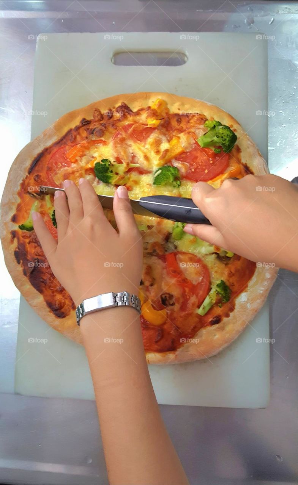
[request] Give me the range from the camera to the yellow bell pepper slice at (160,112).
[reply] 59.1 cm
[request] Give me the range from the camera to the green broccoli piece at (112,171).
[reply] 56.6 cm
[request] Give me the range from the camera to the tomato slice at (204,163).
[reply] 57.4 cm
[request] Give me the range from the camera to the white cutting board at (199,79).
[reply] 61.7 cm
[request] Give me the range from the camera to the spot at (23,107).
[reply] 66.9 cm
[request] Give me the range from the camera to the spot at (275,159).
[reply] 63.1 cm
